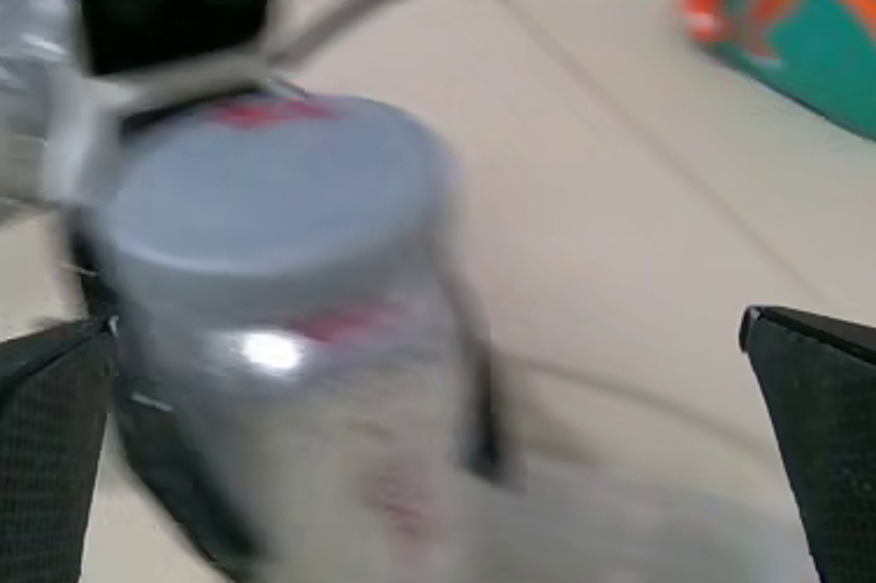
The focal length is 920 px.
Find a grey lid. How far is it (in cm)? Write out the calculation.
Pixel: (263, 207)
Edges: (98, 210), (444, 210)
Apparent size = 444 − 98 = 346 px
True size ≈ 5.1 cm
Depth = focal length × true size ÷ apparent size = 920 × 5.1 ÷ 346 = 13.6 cm
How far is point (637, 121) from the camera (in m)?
0.524
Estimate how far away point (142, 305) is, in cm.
12.9
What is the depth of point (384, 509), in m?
0.140
